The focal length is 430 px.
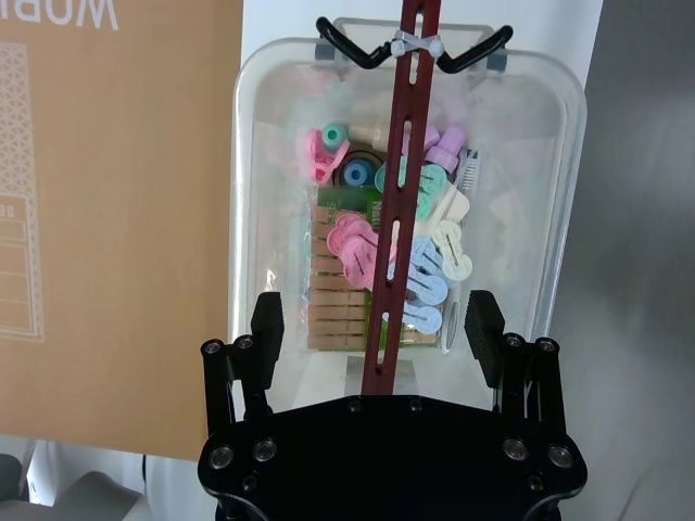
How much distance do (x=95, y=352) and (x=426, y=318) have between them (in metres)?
0.395

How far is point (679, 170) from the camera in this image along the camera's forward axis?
954 mm

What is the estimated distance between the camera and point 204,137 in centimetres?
44.3

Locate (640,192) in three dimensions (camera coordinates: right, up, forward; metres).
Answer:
(0.677, 0.159, 0.969)

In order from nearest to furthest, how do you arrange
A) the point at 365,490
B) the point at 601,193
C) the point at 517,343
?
the point at 365,490
the point at 517,343
the point at 601,193

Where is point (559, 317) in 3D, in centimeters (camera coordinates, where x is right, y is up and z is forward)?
(53.3, -13.9, 105.4)

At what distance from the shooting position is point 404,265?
23.4cm

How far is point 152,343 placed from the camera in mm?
498

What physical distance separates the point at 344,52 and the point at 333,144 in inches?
5.77

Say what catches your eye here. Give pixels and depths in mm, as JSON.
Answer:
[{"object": "dark red bar", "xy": [396, 195], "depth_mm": 225}, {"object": "basket", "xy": [244, 217], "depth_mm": 258}]

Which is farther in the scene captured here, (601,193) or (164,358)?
(601,193)

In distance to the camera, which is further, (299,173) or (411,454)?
(299,173)

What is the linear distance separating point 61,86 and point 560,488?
1.774 ft

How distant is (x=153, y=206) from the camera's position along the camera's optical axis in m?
0.463

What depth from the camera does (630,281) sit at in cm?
101.9

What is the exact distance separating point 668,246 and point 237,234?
110.6 centimetres

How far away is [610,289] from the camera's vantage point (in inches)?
40.43

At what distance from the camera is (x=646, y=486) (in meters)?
1.159
